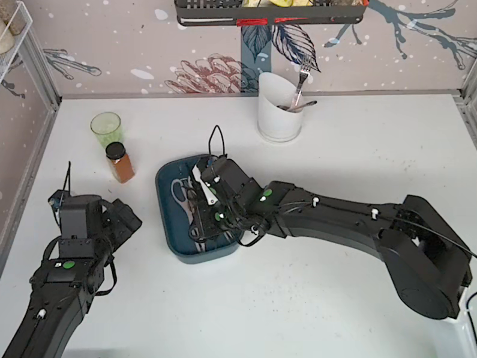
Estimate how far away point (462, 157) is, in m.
1.092
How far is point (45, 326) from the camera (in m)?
0.515
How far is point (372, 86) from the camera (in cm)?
126.0
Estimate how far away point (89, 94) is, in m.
1.264
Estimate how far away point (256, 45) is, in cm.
117.5
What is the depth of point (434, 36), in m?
1.165
